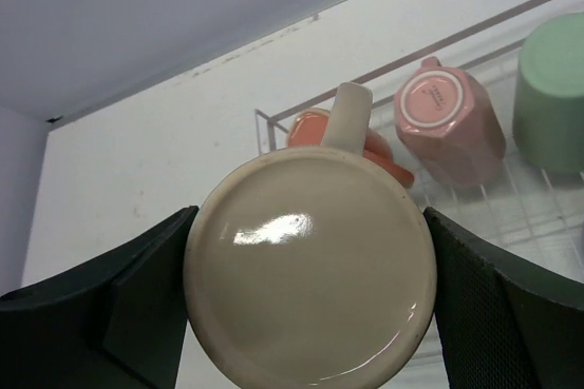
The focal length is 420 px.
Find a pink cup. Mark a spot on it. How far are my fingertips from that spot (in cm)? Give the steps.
Where the fingertips would meet: at (309, 209), depth ≈ 14.9 cm
Pink cup: at (445, 116), depth ≈ 30.2 cm
Ahead = object depth − fingertip depth = 30.2 − 14.9 = 15.3 cm
Right of the fingertips ≈ 9.7 cm
Down from the fingertips ≈ -4.9 cm
Total distance = √(ahead² + right² + down²) = √(15.3² + 9.7² + (-4.9)²) = 18.8 cm
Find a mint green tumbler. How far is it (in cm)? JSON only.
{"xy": [571, 104], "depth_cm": 25.9}
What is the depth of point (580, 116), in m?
0.270
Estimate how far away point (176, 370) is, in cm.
11.5
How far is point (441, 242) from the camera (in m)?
0.118
